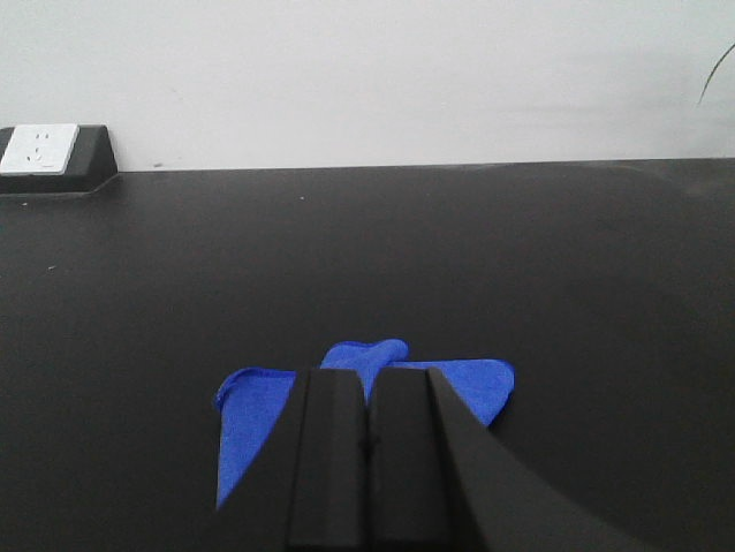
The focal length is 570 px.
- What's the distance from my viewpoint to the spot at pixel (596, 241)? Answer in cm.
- Estimated at 57.2 centimeters.
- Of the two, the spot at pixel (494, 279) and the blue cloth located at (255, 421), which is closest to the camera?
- The blue cloth located at (255, 421) is closer.
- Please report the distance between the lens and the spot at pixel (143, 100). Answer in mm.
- 776 millimeters from the camera.
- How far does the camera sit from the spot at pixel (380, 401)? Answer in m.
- Roughly 0.102 meters from the viewpoint.
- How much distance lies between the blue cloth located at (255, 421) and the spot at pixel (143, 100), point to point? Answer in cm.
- It comes to 58.9 centimeters.
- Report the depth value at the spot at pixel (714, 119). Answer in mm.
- Maybe 779 millimeters.
